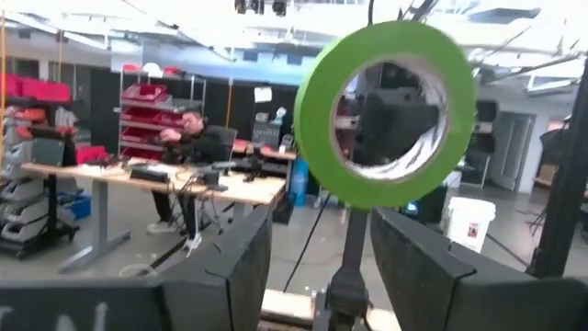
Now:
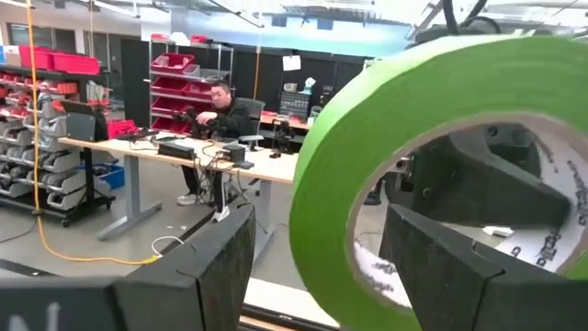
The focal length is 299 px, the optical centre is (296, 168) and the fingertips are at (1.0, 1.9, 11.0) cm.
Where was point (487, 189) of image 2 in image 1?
[403, 120]
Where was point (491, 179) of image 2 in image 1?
[404, 113]
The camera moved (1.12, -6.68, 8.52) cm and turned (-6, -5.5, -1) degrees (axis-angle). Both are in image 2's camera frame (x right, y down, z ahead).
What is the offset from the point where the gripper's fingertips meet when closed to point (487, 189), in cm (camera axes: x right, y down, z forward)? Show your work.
Same point in image 1: (403, 120)
Lens distortion: small
Corrected for the turn = (403, 120) rotated by (6, 5.5, 1) degrees = (441, 87)
Disparity in y = 87 - 189 = -102 px
Pixels from centre = 87 - 168 = -81 px
Depth = (focal length · move down - pixels from centre · move ahead) / disparity = (299 · (-6.68) - (-81) · 8.52) / (-102) = (-1997.32 - (-690.12)) / (-102) = -1307.2 / (-102) = 12.8 cm
Right of the camera = (x - centre x) · depth / focal length = (487 - 296) · 12.8 / 299 = 8.2 cm
Down from the camera = (y - centre y) · depth / focal length = (189 - 168) · 12.8 / 299 = 0.9 cm
Offset = (right, down, depth) - fingertips = (8.2, 0.9, 12.8) - (1.0, 1.9, 11.0) = (7.2, -1.0, 1.8) cm
Between the fingers? no
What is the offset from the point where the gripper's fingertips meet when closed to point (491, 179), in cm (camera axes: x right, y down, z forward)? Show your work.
Same point in image 1: (404, 113)
Lens distortion: small
Corrected for the turn = (404, 113) rotated by (6, 5.5, 1) degrees = (442, 79)
Disparity in y = 79 - 179 = -100 px
Pixels from centre = 79 - 168 = -89 px
Depth = (focal length · move down - pixels from centre · move ahead) / disparity = (299 · (-6.68) - (-89) · 8.52) / (-100) = (-1997.32 - (-758.28)) / (-100) = -1239.04 / (-100) = 12.4 cm
Right of the camera = (x - centre x) · depth / focal length = (491 - 296) · 12.4 / 299 = 8.1 cm
Down from the camera = (y - centre y) · depth / focal length = (179 - 168) · 12.4 / 299 = 0.5 cm
Offset = (right, down, depth) - fingertips = (8.1, 0.5, 12.4) - (1.0, 1.9, 11.0) = (7.1, -1.4, 1.4) cm
Between the fingers? no
